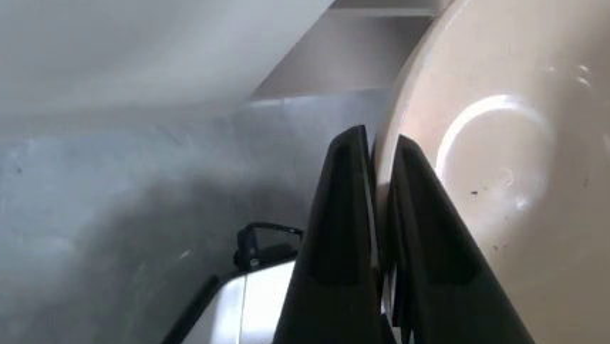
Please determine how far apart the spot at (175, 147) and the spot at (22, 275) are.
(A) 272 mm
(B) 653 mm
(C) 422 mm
A
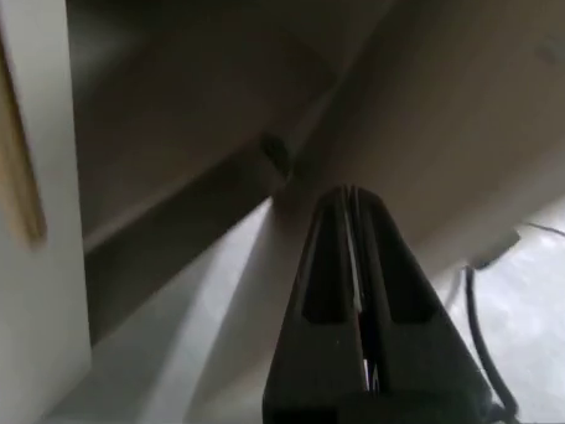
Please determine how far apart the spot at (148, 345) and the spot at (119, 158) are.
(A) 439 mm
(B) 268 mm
A
